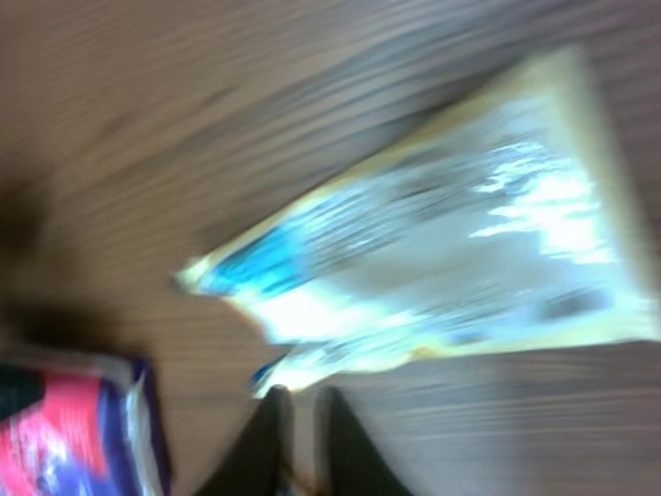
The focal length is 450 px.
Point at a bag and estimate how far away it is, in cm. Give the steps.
Pixel: (471, 248)
Edge pixels: (258, 326), (633, 191)
Size in pixels = sqrt((633 - 258)**2 + (326 - 191)**2) = 399 px
Real size ~ 21.0 cm
Distance = focal length * real size / size in pixels = 450 * 21.0 / 399 = 23.7 cm
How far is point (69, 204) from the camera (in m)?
0.293
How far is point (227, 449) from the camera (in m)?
0.333
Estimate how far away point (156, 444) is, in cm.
33.4
